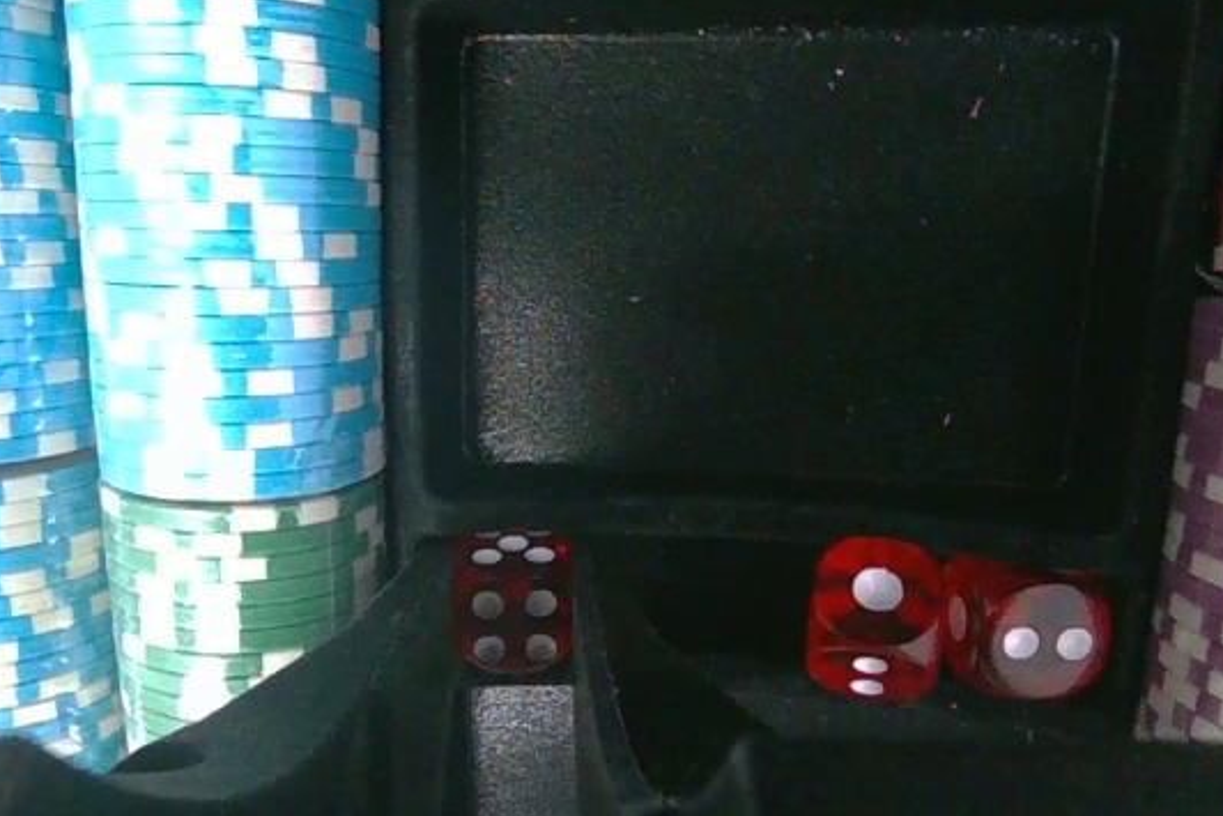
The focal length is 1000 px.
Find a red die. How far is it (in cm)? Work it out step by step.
Location: (513, 591)
Edges: (513, 529), (513, 674)
Apparent size = 674 - 529 = 145 px
Physical size ~ 2.0 cm
Distance from the camera = focal length * physical size / apparent size = 1000 * 2.0 / 145 = 13.8 cm
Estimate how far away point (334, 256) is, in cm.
12.8
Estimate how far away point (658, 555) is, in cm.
15.7
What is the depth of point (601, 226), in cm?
15.0
